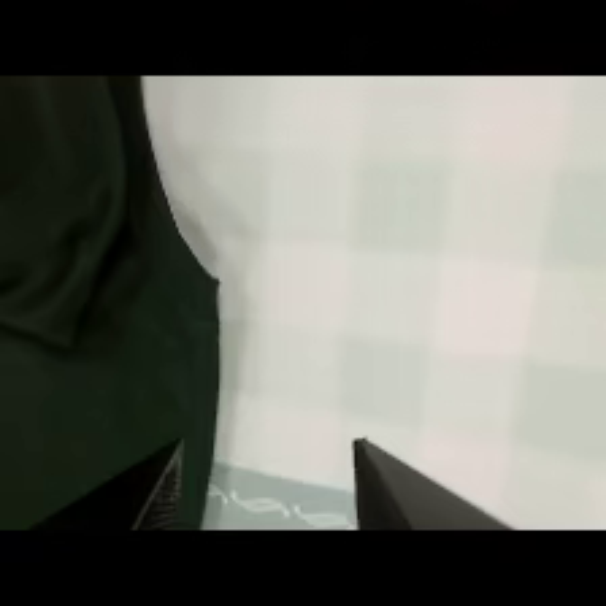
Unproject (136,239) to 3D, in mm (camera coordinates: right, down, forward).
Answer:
(-64, -50, 314)

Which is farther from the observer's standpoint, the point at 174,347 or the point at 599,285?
the point at 174,347

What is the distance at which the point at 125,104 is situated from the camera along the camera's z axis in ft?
0.966

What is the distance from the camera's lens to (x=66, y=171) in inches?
12.39

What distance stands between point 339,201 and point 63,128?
14.3cm

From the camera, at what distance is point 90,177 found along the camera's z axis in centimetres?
31.1

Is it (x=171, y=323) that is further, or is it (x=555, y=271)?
(x=171, y=323)

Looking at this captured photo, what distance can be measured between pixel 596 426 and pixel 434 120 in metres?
0.146

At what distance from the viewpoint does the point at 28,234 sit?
0.329 metres

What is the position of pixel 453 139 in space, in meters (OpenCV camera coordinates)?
(0.079, -0.082, 0.257)

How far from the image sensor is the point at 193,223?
0.999 feet

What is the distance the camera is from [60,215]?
321mm

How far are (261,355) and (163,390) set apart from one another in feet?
0.196

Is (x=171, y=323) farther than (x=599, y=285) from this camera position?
Yes

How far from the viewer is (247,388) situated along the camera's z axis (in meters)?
0.318

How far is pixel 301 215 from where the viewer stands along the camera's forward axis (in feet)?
0.937

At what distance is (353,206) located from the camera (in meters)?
0.277

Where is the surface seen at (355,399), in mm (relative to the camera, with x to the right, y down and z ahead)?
(45, 30, 299)

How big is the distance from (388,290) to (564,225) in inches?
2.97

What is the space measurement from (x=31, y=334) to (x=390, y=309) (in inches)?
7.79

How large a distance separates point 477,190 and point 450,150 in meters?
0.020
